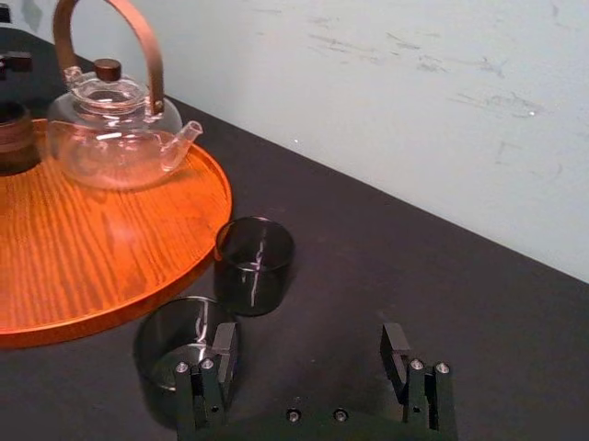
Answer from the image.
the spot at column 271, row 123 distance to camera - 21.6 in
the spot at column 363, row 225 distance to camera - 16.9 in
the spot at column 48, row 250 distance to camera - 12.6 in
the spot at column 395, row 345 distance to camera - 6.4 in
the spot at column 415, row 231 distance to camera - 17.3 in
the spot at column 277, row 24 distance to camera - 18.3 in
